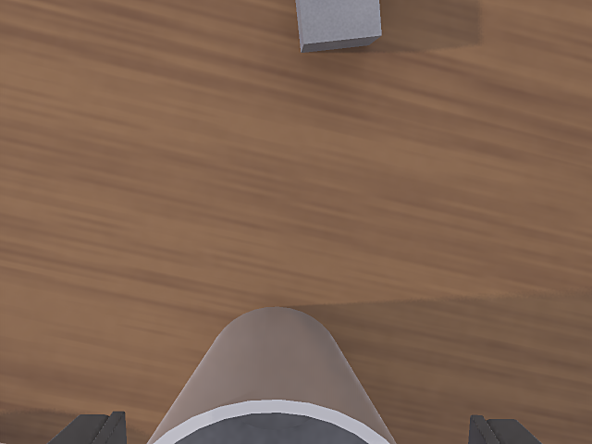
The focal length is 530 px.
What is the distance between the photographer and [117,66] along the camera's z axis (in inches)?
6.86

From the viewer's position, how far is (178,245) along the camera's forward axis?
0.614 ft

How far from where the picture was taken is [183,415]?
11.5cm

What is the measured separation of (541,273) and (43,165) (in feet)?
0.595

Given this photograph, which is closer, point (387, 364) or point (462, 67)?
point (462, 67)

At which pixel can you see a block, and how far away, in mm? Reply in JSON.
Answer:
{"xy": [337, 23], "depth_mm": 152}

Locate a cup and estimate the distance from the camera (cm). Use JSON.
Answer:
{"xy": [273, 379], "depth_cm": 12.1}

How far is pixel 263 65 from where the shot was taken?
176 millimetres

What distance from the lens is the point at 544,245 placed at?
0.191m

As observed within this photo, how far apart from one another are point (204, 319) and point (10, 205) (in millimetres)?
78

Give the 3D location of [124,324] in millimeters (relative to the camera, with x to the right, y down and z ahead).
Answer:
(-63, 37, 193)

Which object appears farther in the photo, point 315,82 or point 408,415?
point 408,415

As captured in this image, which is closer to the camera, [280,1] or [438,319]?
[280,1]

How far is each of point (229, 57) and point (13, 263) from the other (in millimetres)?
105

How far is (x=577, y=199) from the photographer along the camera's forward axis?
18.8 cm

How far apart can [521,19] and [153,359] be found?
17.6 centimetres

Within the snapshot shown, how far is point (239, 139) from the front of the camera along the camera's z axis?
0.180 metres

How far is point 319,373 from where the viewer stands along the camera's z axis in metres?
0.132

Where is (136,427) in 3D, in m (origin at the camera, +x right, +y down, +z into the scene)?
(-0.061, 0.079, 0.201)
